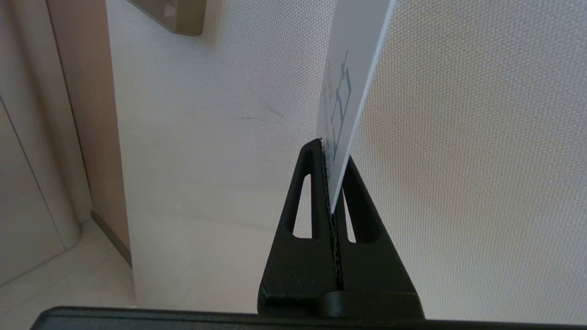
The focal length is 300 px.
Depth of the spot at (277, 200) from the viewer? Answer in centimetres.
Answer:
approximately 20.8 cm
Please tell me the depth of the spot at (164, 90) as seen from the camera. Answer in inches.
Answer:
approximately 9.1 in
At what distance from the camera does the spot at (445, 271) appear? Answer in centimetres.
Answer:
approximately 15.0 cm
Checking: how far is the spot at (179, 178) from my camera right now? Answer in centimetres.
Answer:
approximately 28.4 cm
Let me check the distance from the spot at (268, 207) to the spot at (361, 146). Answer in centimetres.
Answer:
approximately 9.8 cm
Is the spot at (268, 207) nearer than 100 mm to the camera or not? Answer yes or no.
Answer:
no
